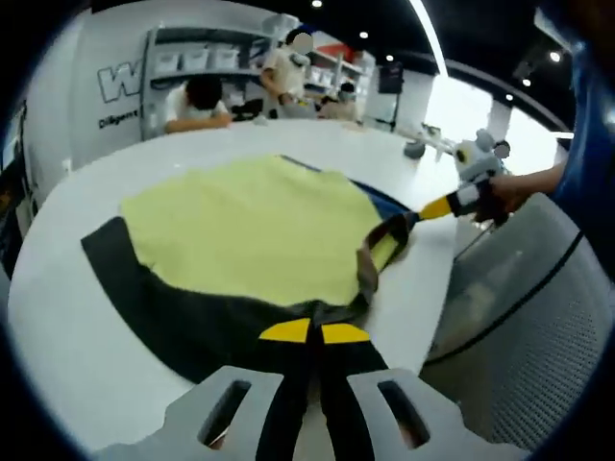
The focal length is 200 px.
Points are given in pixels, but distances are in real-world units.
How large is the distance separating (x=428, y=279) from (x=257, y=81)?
10.933 ft

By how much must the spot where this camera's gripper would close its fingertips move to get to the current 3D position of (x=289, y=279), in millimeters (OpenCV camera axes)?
(-19, -6, 65)

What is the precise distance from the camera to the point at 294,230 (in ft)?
0.826

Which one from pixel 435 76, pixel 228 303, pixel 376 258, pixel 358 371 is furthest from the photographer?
pixel 435 76

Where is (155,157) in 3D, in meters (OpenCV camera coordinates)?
(-0.491, -0.233, 0.465)

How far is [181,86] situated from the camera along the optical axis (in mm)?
804

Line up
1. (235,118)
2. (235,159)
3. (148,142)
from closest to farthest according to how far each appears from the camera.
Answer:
(235,159)
(148,142)
(235,118)

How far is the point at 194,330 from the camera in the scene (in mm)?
128

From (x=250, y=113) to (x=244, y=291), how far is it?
8.733ft

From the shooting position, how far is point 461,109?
129.66 inches

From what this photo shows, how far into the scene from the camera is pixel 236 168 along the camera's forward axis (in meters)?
0.395

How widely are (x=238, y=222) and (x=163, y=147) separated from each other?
24.62 inches

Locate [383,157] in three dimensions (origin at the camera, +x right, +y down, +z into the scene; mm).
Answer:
(268, -277, 700)

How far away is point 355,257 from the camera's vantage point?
22.3 cm

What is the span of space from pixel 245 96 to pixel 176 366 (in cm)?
326.0

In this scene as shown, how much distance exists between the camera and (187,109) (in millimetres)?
878

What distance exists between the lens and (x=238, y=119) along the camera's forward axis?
1999mm

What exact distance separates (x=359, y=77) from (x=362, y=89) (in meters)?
0.338

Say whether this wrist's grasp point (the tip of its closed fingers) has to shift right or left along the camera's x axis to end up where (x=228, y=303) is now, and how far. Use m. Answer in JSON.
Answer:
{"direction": "left", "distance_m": 0.068}

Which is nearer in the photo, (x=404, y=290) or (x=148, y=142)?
(x=404, y=290)

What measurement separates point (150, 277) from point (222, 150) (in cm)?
48.5

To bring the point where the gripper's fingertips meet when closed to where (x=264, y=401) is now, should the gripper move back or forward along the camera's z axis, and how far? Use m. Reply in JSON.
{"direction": "back", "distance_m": 0.080}

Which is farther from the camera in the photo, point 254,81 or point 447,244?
point 254,81

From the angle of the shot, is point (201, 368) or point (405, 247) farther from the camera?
point (405, 247)

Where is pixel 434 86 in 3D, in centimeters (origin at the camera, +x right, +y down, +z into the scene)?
(311.5, -369.1, 351.0)

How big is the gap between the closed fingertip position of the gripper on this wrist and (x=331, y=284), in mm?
68

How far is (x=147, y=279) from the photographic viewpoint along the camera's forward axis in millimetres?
149
